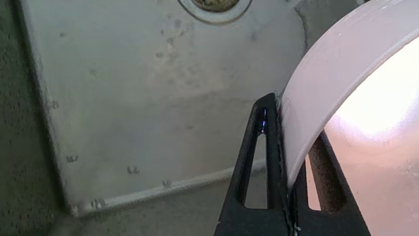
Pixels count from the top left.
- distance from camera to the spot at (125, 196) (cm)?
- Around 45.5 centimetres
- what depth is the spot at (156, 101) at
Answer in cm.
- Around 46.5 centimetres
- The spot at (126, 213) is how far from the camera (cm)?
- Around 43.3 centimetres
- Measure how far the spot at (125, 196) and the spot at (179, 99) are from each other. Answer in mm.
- Around 146 millimetres
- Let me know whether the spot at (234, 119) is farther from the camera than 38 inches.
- Nope
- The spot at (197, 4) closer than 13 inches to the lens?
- Nope
